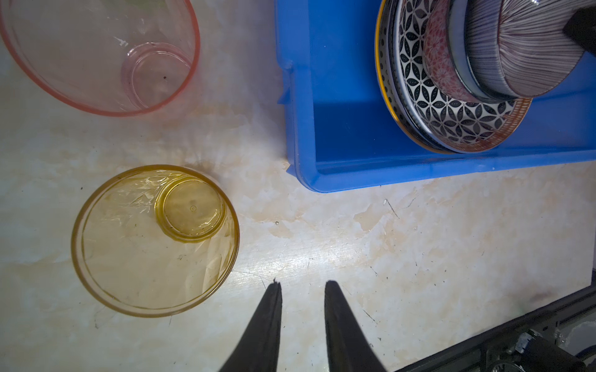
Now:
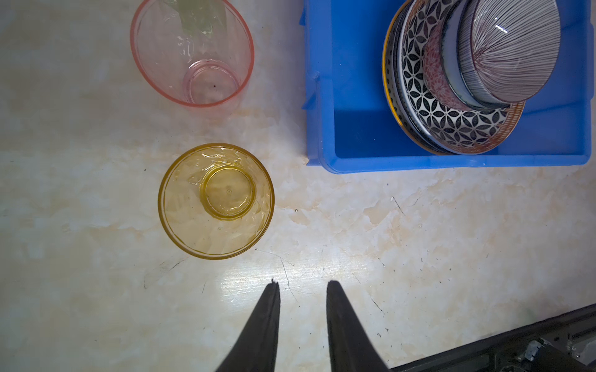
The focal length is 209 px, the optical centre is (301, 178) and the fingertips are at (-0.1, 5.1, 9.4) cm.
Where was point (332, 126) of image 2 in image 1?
[312, 130]
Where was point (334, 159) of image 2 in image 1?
[315, 176]
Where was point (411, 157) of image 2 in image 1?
[409, 166]
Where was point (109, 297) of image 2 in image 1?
[51, 342]
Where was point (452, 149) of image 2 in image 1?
[454, 148]
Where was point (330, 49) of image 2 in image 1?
[306, 27]
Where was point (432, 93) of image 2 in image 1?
[433, 80]
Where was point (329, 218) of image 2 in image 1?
[315, 228]
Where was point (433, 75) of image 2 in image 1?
[436, 59]
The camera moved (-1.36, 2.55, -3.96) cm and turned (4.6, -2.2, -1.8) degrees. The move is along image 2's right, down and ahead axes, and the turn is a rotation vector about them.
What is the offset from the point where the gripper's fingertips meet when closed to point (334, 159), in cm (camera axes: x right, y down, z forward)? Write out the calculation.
In image 1: (315, 176)
Lens distortion: small
Corrected for the turn = (315, 176) rotated by (-4.6, 2.2, 1.8) degrees = (323, 193)
Disparity in y = 193 − 159 = 34 px
Pixels from centre = 193 − 178 = 15 px
Depth = (focal length × move down − pixels from centre × move ahead) ÷ disparity = (209 × 2.55 − 15 × (-3.96)) ÷ 34 = (532.95 − (-59.4)) ÷ 34 = 592.35 ÷ 34 = 17.4 cm
Right of the camera = (x − centre x) × depth ÷ focal length = (334 − 301) × 17.4 ÷ 209 = 2.7 cm
Down from the camera = (y − centre y) × depth ÷ focal length = (159 − 178) × 17.4 ÷ 209 = -1.6 cm
From the fingertips = (right, down, depth) − fingertips = (2.7, -1.6, 17.4) − (-0.1, 5.1, 9.4) = (2.8, -6.7, 8.0) cm
Between the fingers? no
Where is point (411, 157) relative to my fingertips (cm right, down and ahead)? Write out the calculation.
In image 1: (409, 166)
Lens distortion: small
Corrected for the turn = (409, 166) rotated by (-4.6, 2.2, 1.8) degrees = (419, 186)
Disparity in y = 186 − 157 = 29 px
Pixels from centre = 186 − 178 = 8 px
Depth = (focal length × move down − pixels from centre × move ahead) ÷ disparity = (209 × 2.55 − 8 × (-3.96)) ÷ 29 = (532.95 − (-31.68)) ÷ 29 = 564.63 ÷ 29 = 19.5 cm
Right of the camera ≈ 10.2 cm
Down from the camera ≈ -1.8 cm
From the fingertips = (right, down, depth) − fingertips = (10.2, -1.8, 19.5) − (-0.1, 5.1, 9.4) = (10.3, -6.9, 10.1) cm
Between the fingers? no
